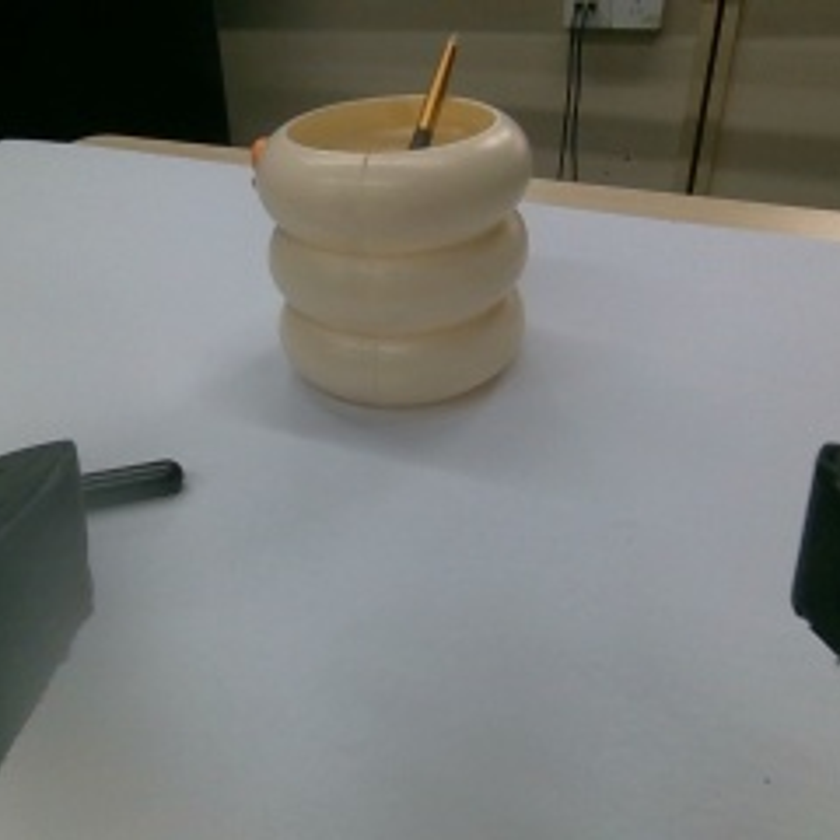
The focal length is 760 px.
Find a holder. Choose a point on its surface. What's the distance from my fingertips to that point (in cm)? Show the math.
Where the fingertips would meet: at (430, 462), depth ≈ 11.2 cm
Holder: at (393, 257), depth ≈ 26.2 cm
Forward = object depth − fingertip depth = 26.2 − 11.2 = 15.0 cm
Right of the fingertips ≈ -0.1 cm
Down from the fingertips ≈ -6.2 cm
Total distance = √(forward² + right² + down²) = √(15.0² + (-0.1)² + (-6.2)²) = 16.2 cm
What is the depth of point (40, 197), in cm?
55.3
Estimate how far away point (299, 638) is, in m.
0.21
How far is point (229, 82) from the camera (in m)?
1.77
